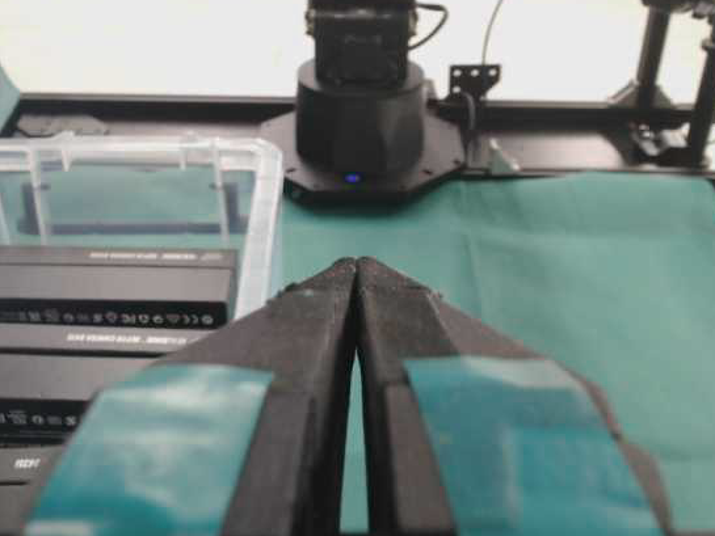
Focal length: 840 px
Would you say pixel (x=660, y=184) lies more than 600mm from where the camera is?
yes

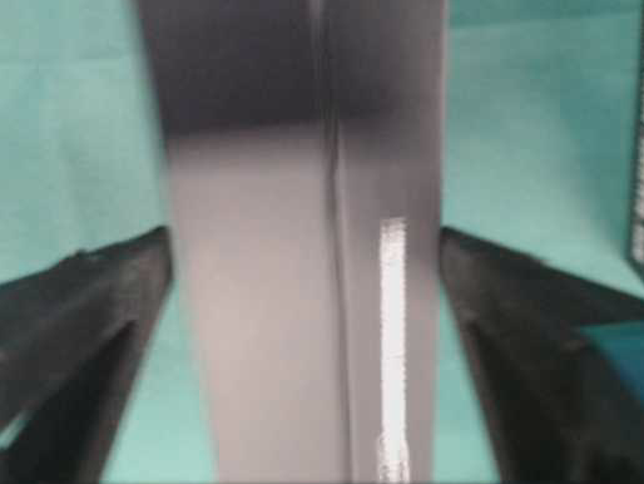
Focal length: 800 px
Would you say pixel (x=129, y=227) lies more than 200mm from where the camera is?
yes

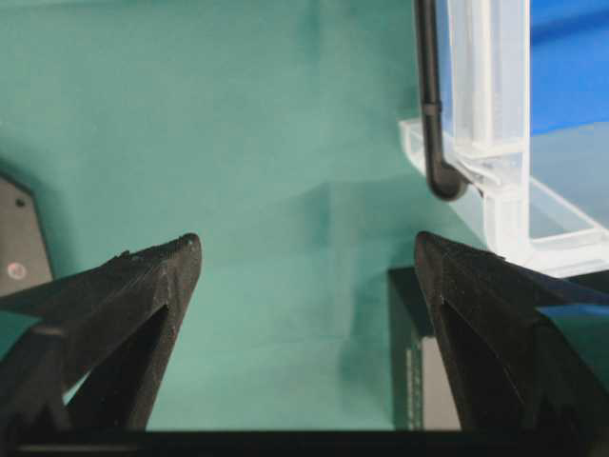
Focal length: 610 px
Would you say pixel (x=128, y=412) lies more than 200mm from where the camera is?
no

